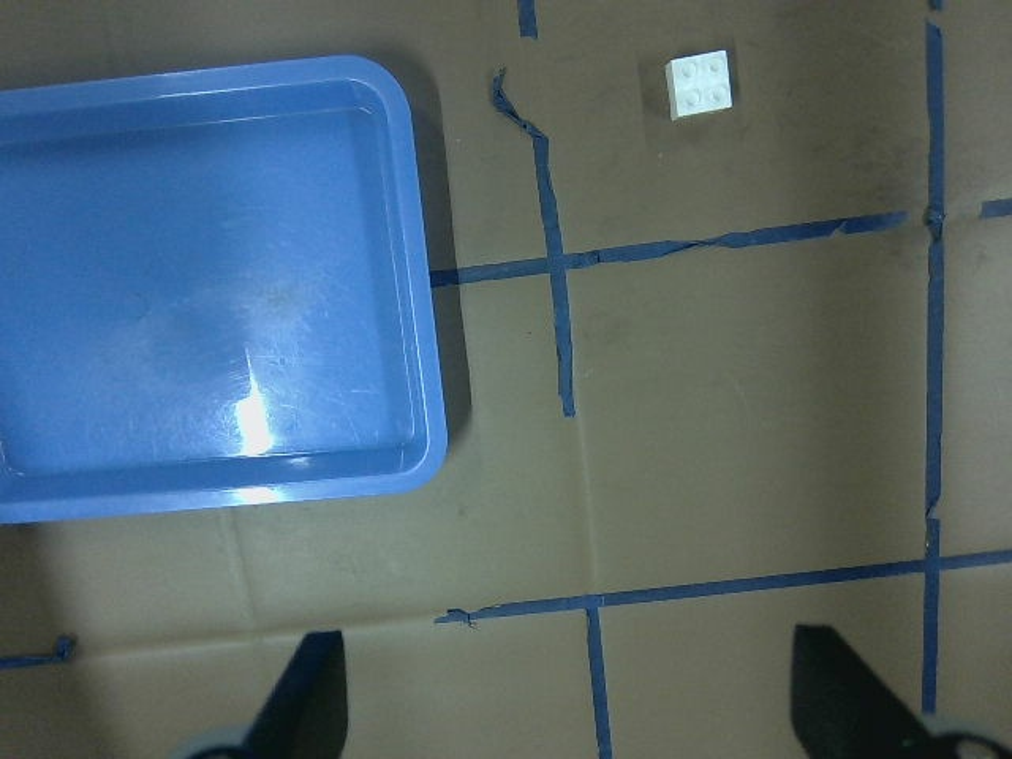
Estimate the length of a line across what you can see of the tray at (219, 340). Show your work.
Actual size ≈ 26.4 cm
Edge pixels: (191, 71), (225, 504)
Size in pixels = √((225 - 191)² + (504 - 71)²) = 434 px
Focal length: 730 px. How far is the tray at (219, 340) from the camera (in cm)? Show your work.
Depth = focal length · actual size / size in pixels = 730 · 26.4 / 434 = 44.4 cm
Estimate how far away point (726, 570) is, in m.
0.52
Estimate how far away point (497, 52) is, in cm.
44.0
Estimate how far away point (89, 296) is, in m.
0.47
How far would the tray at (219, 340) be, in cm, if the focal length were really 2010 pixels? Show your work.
Depth = focal length · actual size / size in pixels = 2010 · 26.4 / 434 = 122.3 cm
